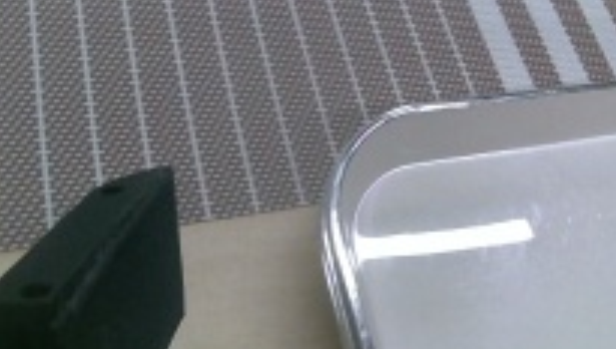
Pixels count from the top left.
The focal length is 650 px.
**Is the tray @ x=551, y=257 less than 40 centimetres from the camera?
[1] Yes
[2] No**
1

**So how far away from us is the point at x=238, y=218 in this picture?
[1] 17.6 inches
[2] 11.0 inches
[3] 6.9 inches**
3

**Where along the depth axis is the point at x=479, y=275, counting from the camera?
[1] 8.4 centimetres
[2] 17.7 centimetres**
2

